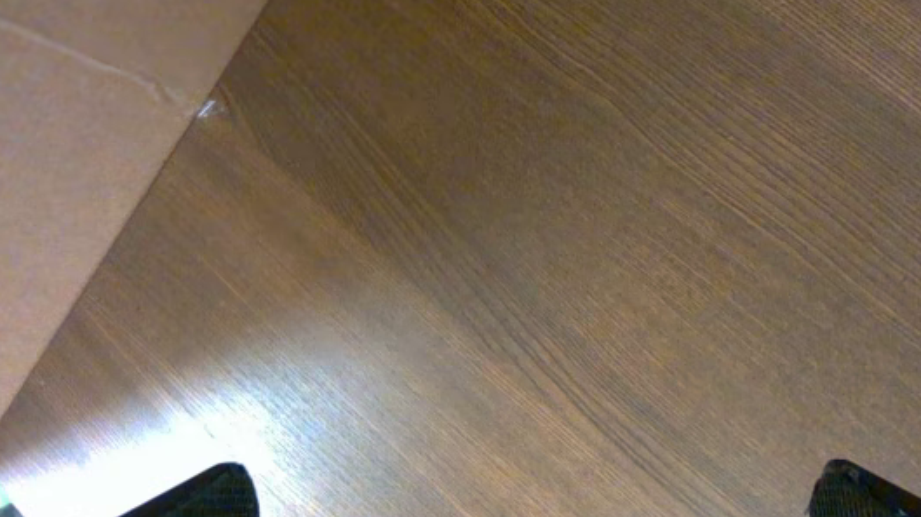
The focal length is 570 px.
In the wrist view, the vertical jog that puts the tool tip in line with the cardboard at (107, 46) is 0.055 metres up.
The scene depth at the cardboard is 0.361 metres.
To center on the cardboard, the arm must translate left.
